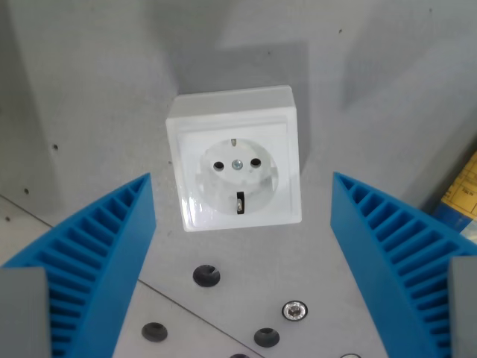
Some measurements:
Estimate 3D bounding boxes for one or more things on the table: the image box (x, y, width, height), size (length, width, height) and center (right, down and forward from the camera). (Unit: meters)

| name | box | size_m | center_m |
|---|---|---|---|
| white power socket | [166, 86, 136, 145] | [0.062, 0.060, 0.049] | [0.000, -0.013, 0.239] |

